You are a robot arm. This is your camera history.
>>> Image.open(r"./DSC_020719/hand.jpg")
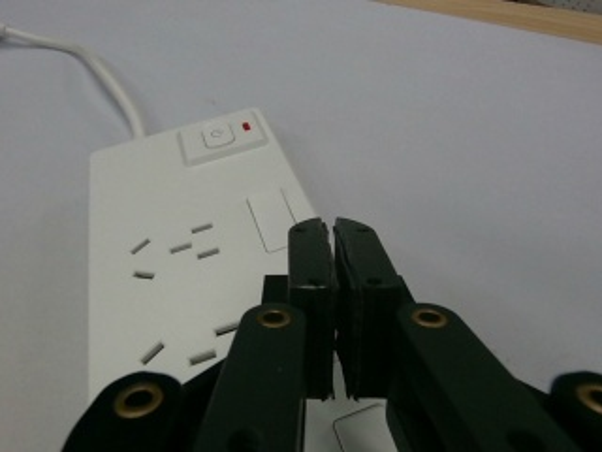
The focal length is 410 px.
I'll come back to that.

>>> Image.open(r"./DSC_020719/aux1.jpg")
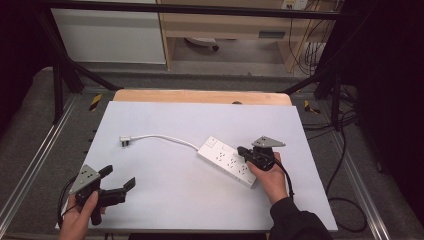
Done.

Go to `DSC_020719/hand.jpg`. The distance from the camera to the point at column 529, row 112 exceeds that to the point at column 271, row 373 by 0.163 m.
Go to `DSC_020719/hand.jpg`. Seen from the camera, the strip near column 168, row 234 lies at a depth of 0.151 m.
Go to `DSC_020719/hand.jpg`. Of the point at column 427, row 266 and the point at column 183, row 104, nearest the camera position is the point at column 427, row 266.
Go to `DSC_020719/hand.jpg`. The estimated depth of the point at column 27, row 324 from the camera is 0.158 m.
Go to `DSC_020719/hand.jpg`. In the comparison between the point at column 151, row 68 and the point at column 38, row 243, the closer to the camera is the point at column 38, row 243.
